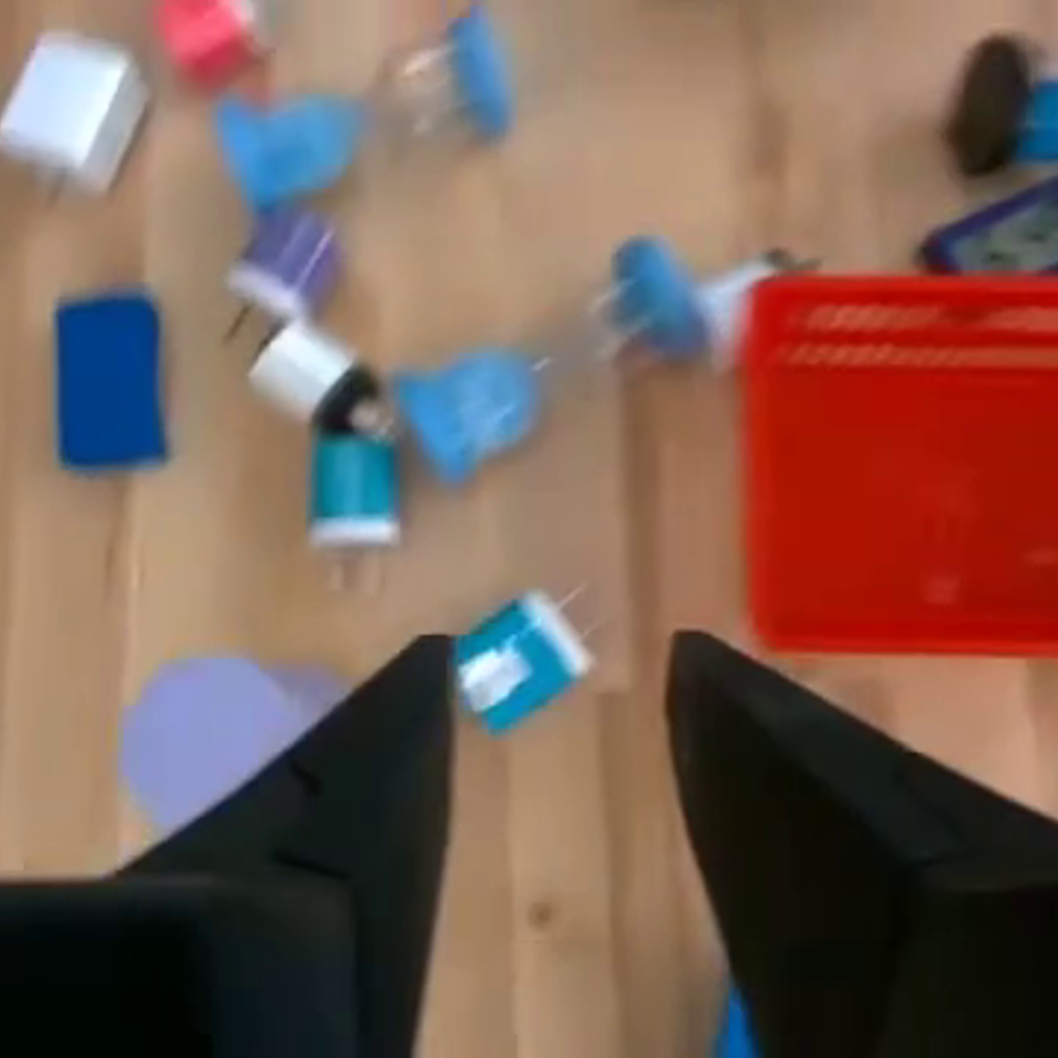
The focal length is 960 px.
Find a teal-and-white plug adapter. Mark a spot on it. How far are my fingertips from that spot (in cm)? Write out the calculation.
Where the fingertips would meet: at (582, 684), depth ~ 10.9 cm
Teal-and-white plug adapter: at (518, 659), depth ~ 29.8 cm
Forward = object depth - fingertip depth = 29.8 - 10.9 = 18.9 cm
Right of the fingertips ~ -0.1 cm
Down from the fingertips ~ 2.4 cm
Distance = sqrt(forward**2 + right**2 + down**2) = sqrt(18.9**2 + (-0.1)**2 + 2.4**2) = 19.1 cm
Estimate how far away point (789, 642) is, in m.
0.279
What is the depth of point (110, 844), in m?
0.327
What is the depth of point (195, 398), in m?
0.352
